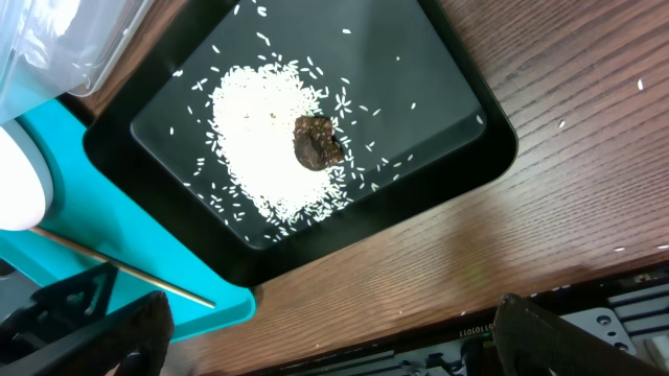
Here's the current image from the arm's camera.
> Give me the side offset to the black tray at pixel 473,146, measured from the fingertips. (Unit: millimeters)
Approximately 98 mm to the right.
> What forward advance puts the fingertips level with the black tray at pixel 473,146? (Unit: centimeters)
15.5 cm or so.
